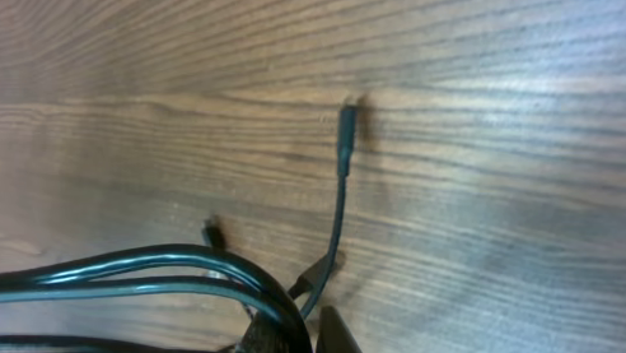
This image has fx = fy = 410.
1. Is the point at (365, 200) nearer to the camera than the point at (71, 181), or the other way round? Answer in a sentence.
Looking at the point at (71, 181) and the point at (365, 200), what sits nearer the lens is the point at (365, 200).
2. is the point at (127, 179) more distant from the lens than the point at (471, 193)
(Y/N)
Y
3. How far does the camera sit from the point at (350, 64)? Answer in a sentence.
The point at (350, 64) is at a depth of 0.220 m.
